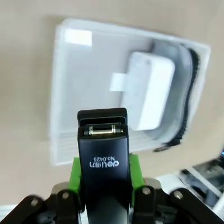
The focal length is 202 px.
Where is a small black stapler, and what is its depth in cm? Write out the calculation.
Pixel: (102, 140)
Edge pixels: (82, 174), (130, 171)
Size in the image = sqrt((130 - 82)**2 + (174 - 171)**2) = 48 px
Physical size ~ 2.9 cm
Depth = focal length * physical size / size in the image = 202 * 2.9 / 48 = 12.2 cm
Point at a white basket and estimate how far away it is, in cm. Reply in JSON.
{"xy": [58, 89], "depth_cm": 33.3}
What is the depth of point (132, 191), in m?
0.113
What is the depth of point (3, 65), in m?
0.281
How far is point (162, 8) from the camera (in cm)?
34.5
